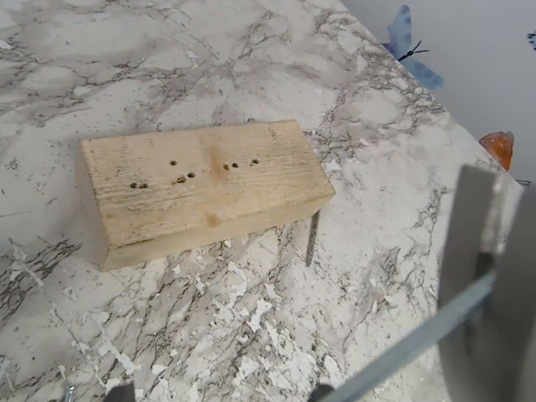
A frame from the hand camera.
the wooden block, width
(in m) Just about 0.084 metres.
